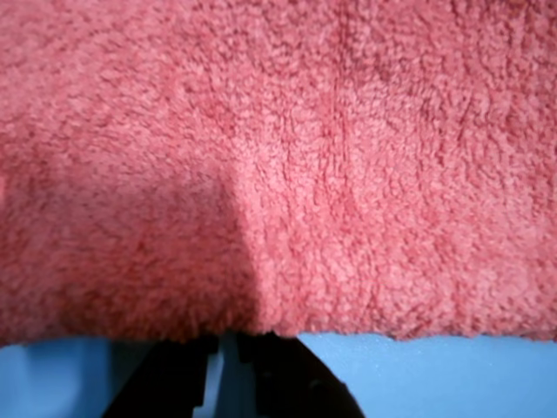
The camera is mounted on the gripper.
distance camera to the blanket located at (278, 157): 103 mm
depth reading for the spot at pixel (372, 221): 104 mm
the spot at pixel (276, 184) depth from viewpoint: 104 mm
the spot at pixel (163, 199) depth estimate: 103 mm
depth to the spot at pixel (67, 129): 97 mm
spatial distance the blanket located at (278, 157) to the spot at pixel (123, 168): 28 mm
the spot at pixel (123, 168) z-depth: 101 mm
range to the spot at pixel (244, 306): 101 mm
